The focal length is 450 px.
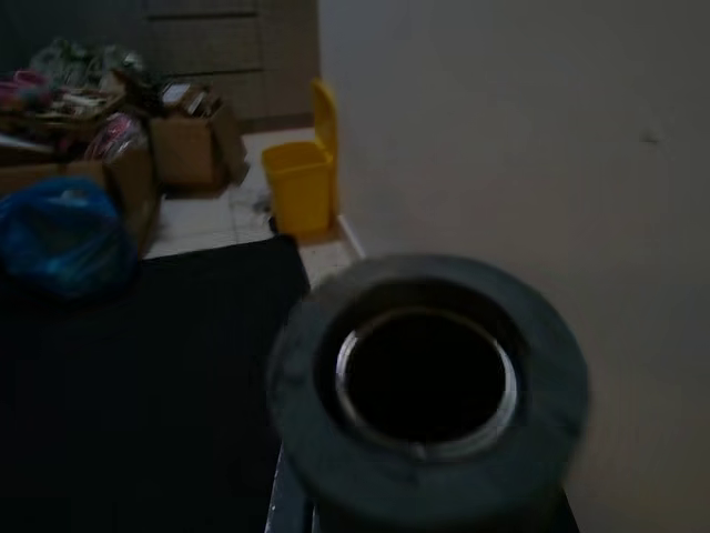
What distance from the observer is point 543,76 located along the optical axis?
0.474m

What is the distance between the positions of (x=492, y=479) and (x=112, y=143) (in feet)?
4.838

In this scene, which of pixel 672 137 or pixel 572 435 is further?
pixel 672 137

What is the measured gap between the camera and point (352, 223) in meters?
1.303

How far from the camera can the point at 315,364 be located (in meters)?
0.075

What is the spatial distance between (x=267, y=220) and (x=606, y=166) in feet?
4.159

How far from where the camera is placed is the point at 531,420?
66 mm

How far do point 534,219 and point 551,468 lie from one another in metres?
0.509

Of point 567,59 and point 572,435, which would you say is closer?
point 572,435

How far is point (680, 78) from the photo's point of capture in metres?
0.340

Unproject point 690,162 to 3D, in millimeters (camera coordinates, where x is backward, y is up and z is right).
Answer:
(-344, 76, 256)

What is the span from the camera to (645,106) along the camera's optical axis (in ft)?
1.216

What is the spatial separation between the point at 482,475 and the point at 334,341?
32 mm

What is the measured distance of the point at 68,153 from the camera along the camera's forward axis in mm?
1267

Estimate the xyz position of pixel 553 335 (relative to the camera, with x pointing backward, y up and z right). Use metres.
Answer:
(-0.074, -0.012, 0.033)

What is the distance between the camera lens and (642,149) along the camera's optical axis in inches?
14.92

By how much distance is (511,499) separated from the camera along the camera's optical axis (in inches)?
2.37

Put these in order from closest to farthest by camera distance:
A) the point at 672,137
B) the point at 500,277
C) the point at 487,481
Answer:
the point at 487,481 → the point at 500,277 → the point at 672,137

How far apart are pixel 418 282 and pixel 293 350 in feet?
0.083

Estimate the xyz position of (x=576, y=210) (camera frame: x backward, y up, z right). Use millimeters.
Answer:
(-464, 53, 228)

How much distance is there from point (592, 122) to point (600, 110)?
1.3 cm

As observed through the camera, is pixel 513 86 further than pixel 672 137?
Yes

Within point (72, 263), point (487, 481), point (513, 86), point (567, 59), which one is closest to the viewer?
point (487, 481)
